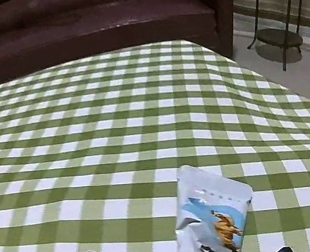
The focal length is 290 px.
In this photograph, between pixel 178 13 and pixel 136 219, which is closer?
pixel 136 219

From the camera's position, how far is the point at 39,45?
1316 mm

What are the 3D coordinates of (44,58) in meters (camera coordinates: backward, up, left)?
(-1.366, 0.351, 0.550)

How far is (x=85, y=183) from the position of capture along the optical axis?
0.619ft

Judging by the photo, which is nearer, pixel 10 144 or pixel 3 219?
pixel 3 219

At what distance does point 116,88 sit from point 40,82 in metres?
0.130

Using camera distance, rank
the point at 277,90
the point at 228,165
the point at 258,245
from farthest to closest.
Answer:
the point at 277,90, the point at 228,165, the point at 258,245

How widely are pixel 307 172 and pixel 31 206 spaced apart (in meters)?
0.186

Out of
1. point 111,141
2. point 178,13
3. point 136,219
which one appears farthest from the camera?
point 178,13

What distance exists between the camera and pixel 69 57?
1.392 m

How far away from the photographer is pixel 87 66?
15.55 inches

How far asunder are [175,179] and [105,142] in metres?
0.086

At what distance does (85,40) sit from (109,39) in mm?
116

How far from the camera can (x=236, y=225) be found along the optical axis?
5.51 inches

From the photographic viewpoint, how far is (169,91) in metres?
0.308

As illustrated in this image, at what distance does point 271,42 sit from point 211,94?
1.466m

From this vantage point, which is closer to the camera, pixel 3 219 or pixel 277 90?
pixel 3 219

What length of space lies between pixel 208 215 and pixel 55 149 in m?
0.164

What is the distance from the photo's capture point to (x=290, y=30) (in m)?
1.655

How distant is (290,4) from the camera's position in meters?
1.572

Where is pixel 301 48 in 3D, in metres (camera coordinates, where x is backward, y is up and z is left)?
(-1.714, 0.552, -0.934)

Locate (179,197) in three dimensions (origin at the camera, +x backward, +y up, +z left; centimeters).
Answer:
(-14.6, -3.7, -1.3)

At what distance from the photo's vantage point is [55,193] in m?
0.184
